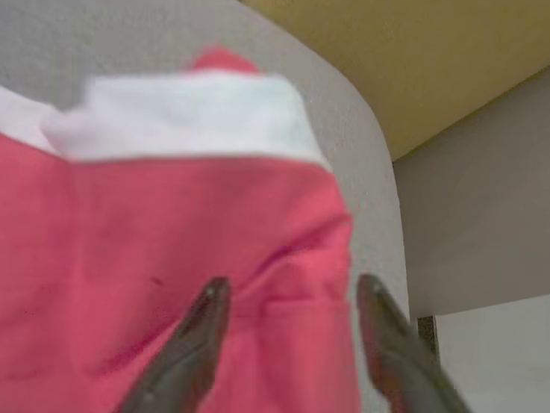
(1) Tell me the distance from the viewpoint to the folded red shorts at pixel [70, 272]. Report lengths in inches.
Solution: 5.9 in
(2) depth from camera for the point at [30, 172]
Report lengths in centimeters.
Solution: 15.6 cm
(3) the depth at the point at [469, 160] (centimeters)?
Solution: 48.3 cm
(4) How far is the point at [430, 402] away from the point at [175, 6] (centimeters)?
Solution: 27.1 cm
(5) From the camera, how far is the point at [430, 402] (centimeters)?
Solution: 6.4 cm
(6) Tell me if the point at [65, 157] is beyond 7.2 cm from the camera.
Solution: yes
